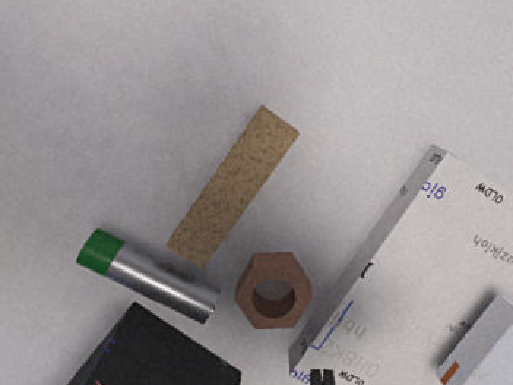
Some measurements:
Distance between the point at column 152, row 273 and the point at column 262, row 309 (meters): 0.05
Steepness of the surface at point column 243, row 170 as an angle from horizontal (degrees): 0
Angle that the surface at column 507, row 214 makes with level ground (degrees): 0
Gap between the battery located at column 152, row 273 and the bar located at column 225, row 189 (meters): 0.01
